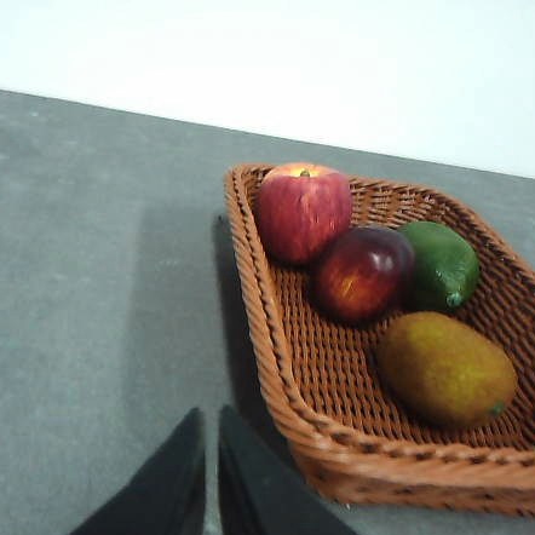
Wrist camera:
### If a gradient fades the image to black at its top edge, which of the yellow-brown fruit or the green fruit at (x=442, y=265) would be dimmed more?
The green fruit

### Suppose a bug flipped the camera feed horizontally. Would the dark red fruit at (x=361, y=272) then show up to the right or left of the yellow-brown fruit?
Right

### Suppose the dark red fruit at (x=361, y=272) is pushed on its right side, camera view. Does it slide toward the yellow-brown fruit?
No

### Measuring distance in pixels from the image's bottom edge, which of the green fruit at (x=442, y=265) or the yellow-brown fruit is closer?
The yellow-brown fruit

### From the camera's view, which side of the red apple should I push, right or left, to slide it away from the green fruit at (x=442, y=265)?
Right

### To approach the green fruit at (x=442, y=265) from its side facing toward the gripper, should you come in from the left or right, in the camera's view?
Left

